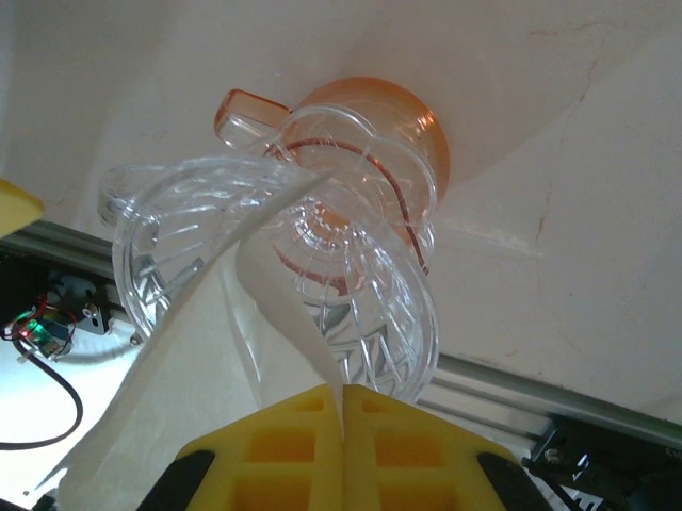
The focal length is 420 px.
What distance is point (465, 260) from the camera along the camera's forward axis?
0.28 meters

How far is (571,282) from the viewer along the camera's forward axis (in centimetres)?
27.2

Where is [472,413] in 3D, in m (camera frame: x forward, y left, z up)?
(0.352, -0.113, -0.134)

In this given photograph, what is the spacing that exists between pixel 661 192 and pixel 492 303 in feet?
0.39

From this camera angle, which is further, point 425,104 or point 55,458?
point 55,458

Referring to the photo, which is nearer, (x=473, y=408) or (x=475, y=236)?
(x=475, y=236)

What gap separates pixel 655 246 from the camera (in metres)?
0.25

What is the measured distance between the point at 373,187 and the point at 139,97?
0.567ft

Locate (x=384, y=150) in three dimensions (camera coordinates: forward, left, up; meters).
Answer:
(0.256, -0.028, 0.064)

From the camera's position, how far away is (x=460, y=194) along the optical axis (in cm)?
26.2

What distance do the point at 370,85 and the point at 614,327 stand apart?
0.23 meters

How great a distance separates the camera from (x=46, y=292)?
40.2 cm

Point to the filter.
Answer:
(204,373)

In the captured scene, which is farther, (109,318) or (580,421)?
(109,318)

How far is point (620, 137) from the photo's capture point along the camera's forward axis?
22.4cm

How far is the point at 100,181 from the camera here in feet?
1.06

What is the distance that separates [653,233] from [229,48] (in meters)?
0.28

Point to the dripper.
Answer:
(341, 267)

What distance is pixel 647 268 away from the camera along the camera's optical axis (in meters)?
0.26
